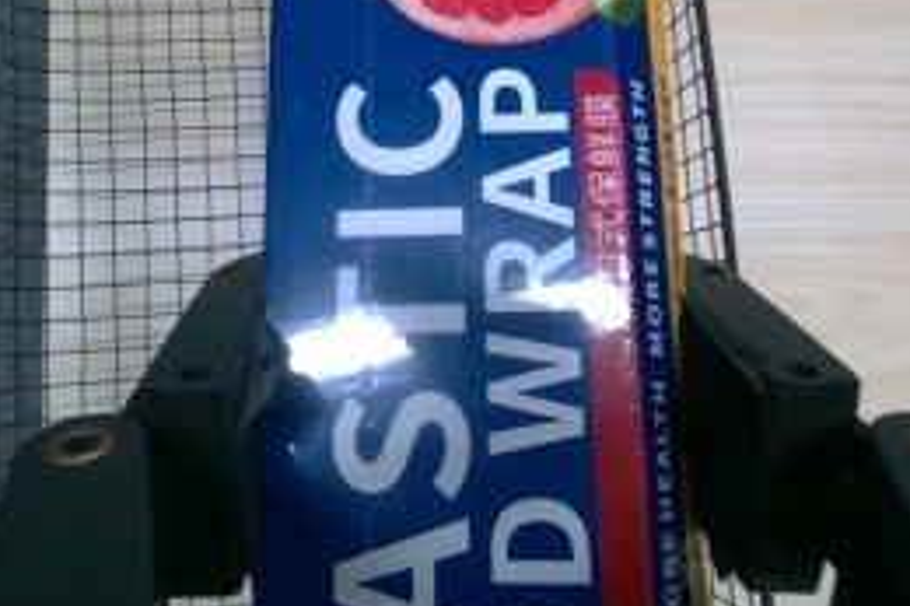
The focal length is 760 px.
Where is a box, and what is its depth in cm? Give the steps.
Pixel: (477, 548)
Endpoints: (267, 259), (676, 256)
Span in pixels = √((676 − 267)² + (259 − 256)²) = 409 px
True span ≈ 4.5 cm
Depth = focal length × true span / span in pixels = 760 × 4.5 / 409 = 8.4 cm
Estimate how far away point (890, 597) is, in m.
0.062
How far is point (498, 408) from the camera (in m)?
0.080
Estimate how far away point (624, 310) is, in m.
0.082
